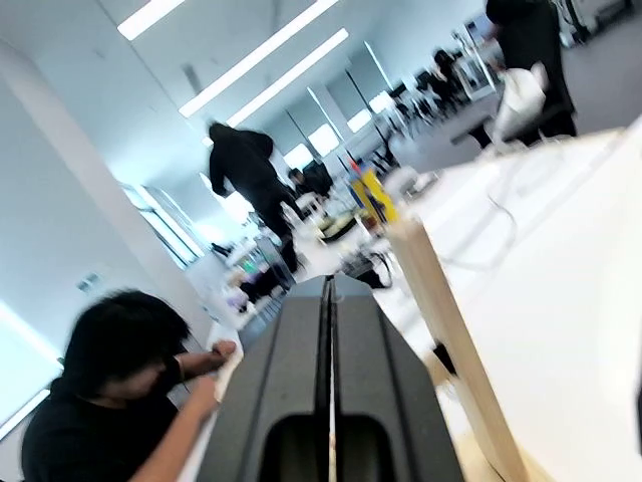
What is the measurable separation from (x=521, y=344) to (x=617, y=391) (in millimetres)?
105

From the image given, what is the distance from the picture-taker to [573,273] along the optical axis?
1.320 feet

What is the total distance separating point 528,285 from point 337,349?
18.42 inches

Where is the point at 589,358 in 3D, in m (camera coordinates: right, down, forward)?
(0.265, 0.096, 0.307)

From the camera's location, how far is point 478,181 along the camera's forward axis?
84.6 cm

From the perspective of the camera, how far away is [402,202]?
1.108 m

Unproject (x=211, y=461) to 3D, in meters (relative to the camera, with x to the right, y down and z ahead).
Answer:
(-0.019, 0.032, 0.049)

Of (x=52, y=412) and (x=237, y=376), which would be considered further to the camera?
(x=52, y=412)

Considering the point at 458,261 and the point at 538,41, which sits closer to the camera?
the point at 458,261

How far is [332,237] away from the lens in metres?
1.335

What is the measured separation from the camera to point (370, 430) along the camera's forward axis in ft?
0.175

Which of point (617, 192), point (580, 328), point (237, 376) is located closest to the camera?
point (237, 376)

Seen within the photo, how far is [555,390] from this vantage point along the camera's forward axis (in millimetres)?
303

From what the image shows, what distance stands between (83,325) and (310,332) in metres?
0.883

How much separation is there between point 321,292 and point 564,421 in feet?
1.050

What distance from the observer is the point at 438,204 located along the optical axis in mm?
903

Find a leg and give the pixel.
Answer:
(452, 330)

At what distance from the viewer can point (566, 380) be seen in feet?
0.999
